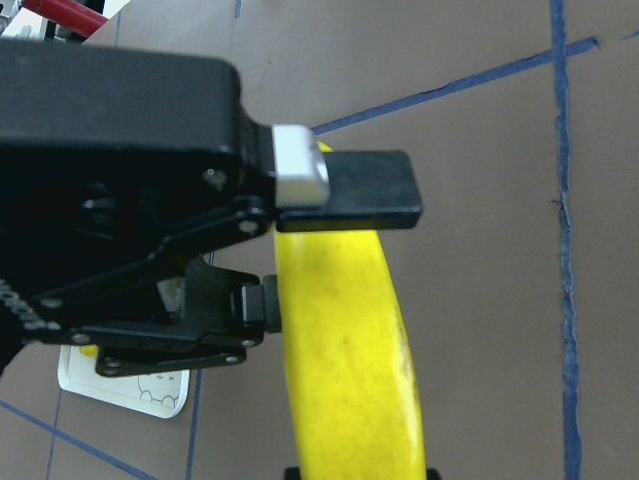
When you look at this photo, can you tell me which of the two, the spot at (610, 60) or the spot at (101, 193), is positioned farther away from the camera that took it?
the spot at (610, 60)

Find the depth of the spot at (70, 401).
about 77.3 centimeters

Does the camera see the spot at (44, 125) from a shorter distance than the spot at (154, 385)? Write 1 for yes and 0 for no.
1

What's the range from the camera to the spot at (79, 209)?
about 10.0 centimeters

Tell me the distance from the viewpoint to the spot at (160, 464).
about 57.6 centimeters

